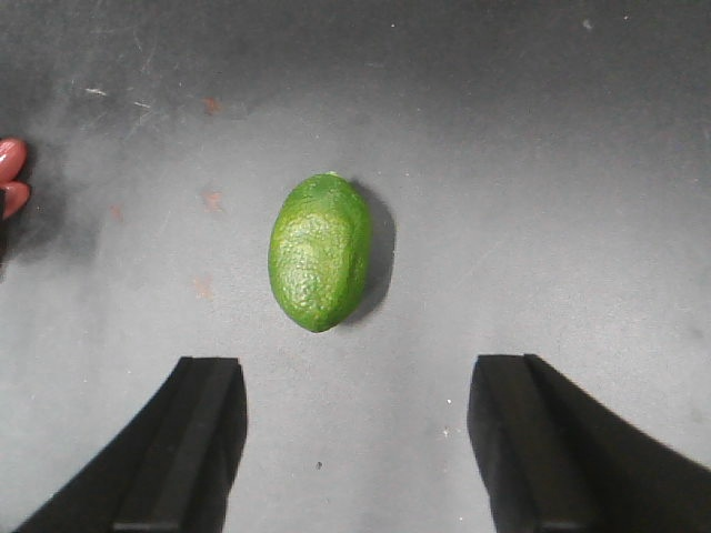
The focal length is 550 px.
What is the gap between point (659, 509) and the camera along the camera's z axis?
6.6 cm

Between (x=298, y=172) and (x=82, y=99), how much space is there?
15.3 cm

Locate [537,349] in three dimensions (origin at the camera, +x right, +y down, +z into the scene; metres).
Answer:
(0.096, 0.053, 0.288)

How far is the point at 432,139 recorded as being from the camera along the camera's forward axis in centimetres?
30.9

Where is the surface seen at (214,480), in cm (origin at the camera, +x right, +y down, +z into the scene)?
(-2.3, 3.9, 9.2)

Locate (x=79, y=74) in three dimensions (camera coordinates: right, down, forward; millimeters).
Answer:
(-176, -112, 357)

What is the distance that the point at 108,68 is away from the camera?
0.353 metres

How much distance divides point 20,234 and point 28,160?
0.159 feet

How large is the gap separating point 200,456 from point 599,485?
0.192 ft

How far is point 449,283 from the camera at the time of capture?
300mm

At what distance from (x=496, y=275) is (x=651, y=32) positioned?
15.2 cm

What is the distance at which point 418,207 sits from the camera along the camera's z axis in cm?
30.7

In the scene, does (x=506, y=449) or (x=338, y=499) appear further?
(x=338, y=499)

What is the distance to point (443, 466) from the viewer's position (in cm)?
29.3

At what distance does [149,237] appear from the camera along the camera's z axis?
1.104 feet

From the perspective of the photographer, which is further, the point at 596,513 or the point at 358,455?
the point at 358,455

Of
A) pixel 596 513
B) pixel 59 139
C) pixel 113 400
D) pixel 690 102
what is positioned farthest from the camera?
pixel 59 139

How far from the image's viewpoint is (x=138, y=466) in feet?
0.273

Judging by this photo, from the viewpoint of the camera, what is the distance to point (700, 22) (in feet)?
0.943

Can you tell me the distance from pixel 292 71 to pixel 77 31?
151 mm

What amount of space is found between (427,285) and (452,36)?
0.468 ft

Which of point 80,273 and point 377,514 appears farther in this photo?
point 80,273

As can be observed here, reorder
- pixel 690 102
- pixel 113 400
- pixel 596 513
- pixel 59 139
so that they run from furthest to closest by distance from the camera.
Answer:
1. pixel 59 139
2. pixel 113 400
3. pixel 690 102
4. pixel 596 513
